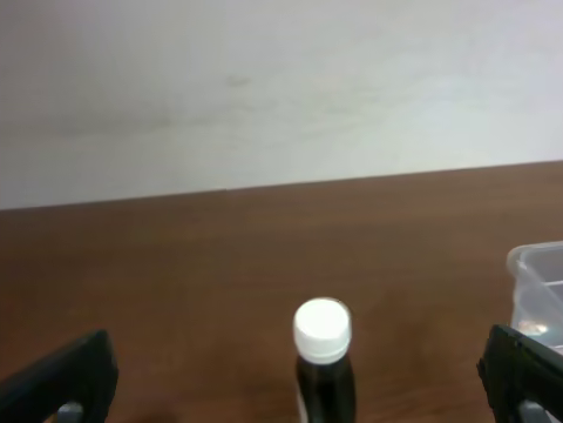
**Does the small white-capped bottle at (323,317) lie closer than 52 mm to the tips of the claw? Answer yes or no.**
No

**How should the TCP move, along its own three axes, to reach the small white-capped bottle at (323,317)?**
12 mm right; 67 mm down; 86 mm forward

